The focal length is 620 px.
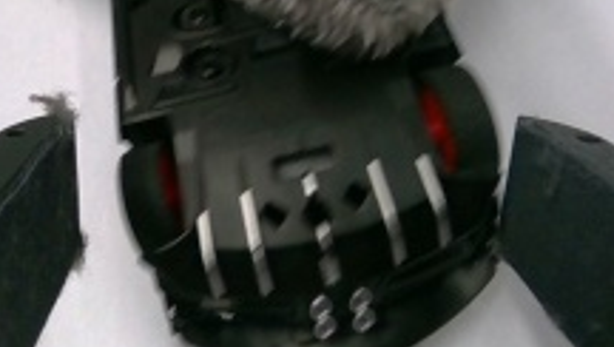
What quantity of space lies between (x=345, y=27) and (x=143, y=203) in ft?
0.150

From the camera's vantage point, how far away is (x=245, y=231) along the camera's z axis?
0.334 feet

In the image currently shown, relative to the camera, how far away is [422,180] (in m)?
0.103

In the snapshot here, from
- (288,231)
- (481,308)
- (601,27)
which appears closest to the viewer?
(288,231)

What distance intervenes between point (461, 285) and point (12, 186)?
0.082 meters

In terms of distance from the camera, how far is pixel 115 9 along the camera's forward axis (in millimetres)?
126

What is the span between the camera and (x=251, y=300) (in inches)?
4.20

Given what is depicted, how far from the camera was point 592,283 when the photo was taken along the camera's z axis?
0.074 meters

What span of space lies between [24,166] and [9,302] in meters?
0.016

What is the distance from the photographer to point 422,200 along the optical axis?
0.335ft

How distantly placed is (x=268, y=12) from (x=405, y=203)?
0.037m

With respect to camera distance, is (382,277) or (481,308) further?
(481,308)

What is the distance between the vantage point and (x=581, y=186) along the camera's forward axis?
0.246 ft

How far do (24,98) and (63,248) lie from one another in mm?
94

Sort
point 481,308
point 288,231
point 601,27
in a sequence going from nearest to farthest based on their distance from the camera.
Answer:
point 288,231
point 481,308
point 601,27

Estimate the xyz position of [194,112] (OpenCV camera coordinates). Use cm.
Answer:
(-2.1, -1.1, 11.2)

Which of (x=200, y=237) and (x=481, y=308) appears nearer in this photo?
(x=200, y=237)

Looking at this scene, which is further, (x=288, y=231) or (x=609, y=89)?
(x=609, y=89)

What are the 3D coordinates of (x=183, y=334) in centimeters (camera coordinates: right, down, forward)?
(-2.4, 3.1, 12.2)

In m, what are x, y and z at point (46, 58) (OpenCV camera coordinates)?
(-0.073, -0.032, 0.164)

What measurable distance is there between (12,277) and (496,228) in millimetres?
85

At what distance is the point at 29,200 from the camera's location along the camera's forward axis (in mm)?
70

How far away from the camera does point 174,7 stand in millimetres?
123
